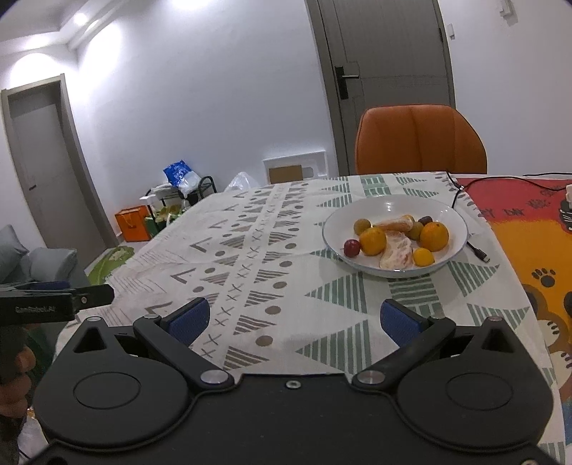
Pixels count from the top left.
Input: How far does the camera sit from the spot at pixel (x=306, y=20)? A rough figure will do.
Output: 133 cm
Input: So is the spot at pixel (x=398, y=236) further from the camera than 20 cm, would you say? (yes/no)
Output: yes
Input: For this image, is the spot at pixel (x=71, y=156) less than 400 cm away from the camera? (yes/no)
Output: yes
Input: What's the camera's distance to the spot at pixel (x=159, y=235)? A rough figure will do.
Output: 57 cm
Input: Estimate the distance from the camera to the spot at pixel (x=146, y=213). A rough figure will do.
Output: 226 cm
